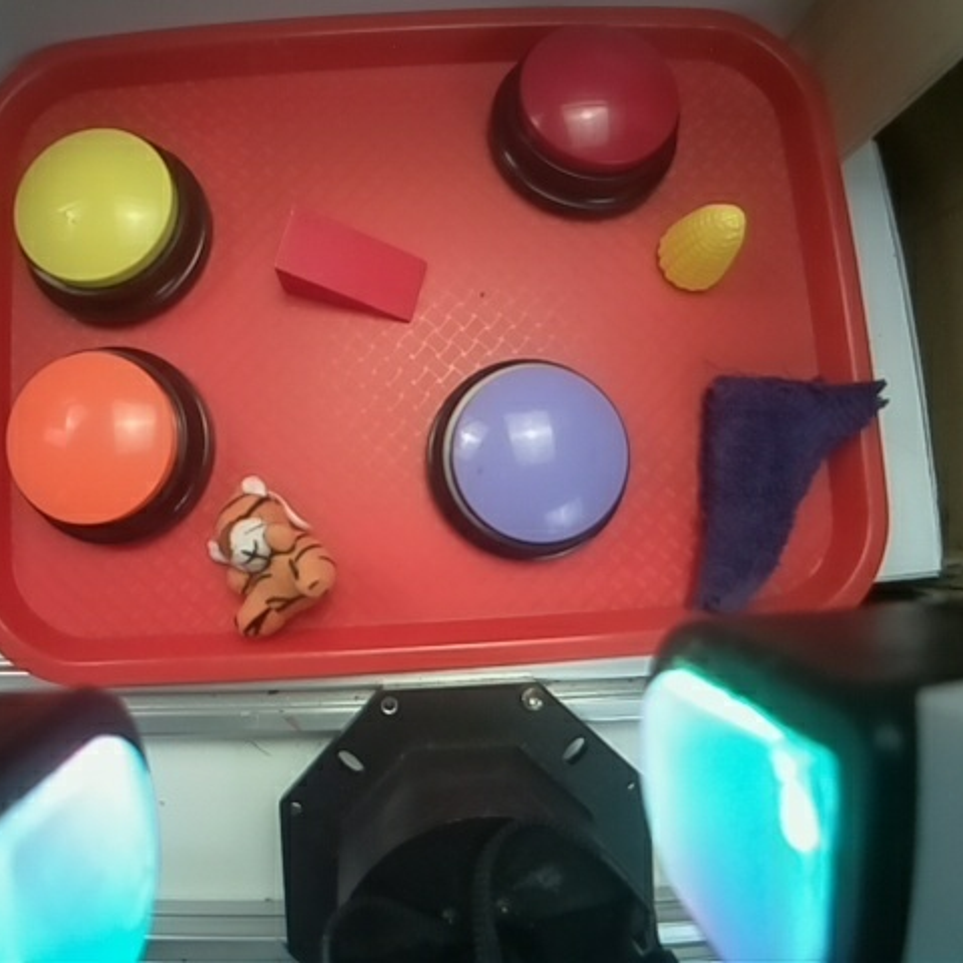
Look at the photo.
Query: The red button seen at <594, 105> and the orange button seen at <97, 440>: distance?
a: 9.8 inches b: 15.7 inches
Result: a
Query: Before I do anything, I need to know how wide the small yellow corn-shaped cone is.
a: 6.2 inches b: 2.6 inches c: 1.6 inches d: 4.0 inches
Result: c
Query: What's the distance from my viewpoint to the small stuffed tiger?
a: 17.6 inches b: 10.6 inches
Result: b
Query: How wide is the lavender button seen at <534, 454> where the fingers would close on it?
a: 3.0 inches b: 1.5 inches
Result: a
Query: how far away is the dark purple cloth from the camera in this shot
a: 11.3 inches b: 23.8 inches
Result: a
